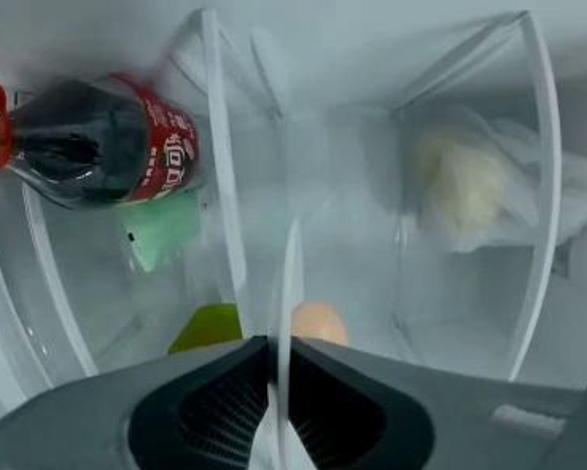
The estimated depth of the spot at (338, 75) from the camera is 21.6 centimeters.
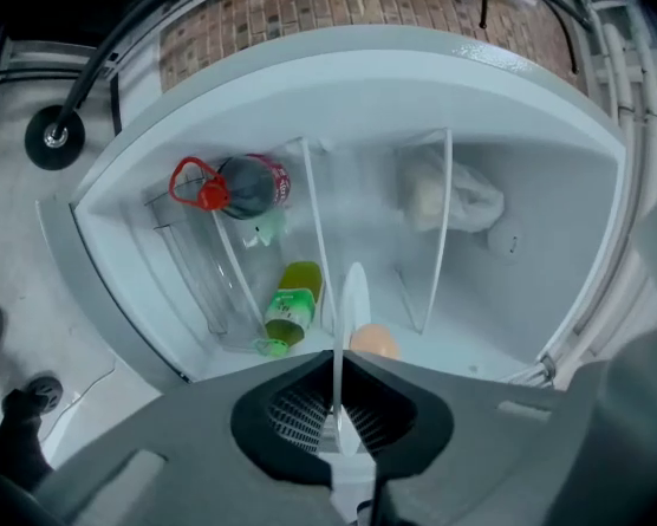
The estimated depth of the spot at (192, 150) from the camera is 13.8 centimeters.
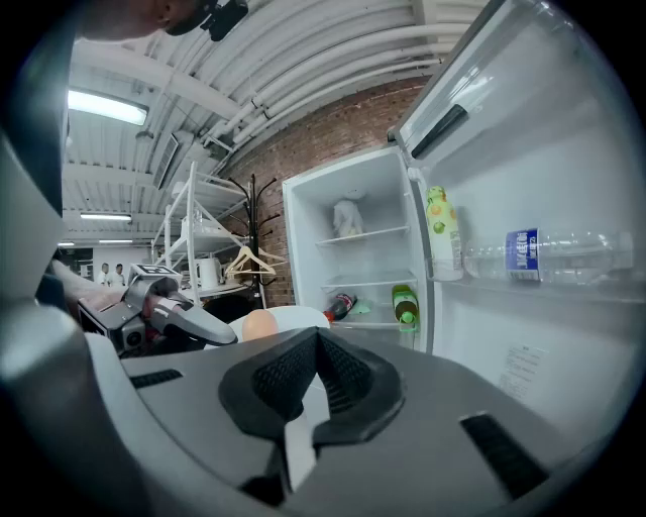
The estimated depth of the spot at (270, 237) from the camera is 141.4 centimeters.
